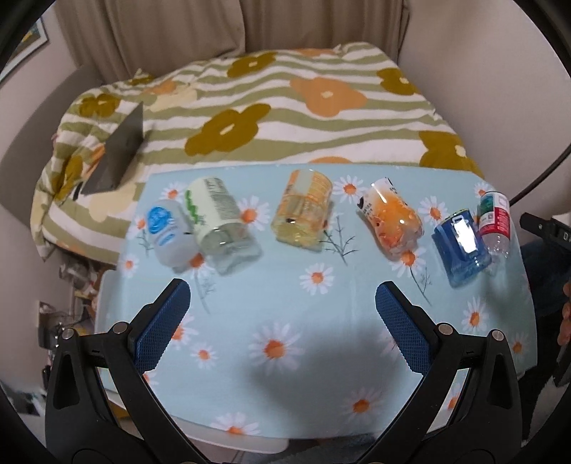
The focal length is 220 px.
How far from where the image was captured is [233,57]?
99.1 cm

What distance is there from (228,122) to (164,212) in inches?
21.28

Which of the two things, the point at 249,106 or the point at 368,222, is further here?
the point at 249,106

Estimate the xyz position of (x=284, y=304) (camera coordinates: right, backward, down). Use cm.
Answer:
(0.1, -24.6, 10.1)

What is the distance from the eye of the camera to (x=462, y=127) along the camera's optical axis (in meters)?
0.651

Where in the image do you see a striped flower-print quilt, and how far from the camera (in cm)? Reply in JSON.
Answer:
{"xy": [285, 106], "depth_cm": 65.6}

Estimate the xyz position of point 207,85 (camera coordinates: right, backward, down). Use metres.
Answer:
(-0.358, -0.854, -0.627)

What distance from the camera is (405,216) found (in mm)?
225

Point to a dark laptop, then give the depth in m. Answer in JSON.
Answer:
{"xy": [118, 153], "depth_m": 0.563}

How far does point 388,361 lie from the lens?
0.652 feet

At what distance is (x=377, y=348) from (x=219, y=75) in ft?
3.898

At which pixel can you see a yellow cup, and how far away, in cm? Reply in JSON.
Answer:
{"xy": [303, 211], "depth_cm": 23.8}

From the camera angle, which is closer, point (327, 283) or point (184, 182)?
point (327, 283)

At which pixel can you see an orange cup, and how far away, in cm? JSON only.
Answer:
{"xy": [390, 217], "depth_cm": 23.2}

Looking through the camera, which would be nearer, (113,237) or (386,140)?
(386,140)

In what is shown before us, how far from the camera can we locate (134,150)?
688 millimetres

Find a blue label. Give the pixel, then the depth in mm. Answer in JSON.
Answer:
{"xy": [167, 232], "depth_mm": 235}

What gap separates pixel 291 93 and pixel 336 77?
28.2 centimetres

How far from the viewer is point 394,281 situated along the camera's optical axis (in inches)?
9.70

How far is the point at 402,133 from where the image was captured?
1.640ft

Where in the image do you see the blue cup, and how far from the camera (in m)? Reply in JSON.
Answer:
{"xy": [460, 246], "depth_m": 0.209}

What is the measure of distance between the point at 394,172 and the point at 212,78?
0.985 m

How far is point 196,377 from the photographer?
0.663ft
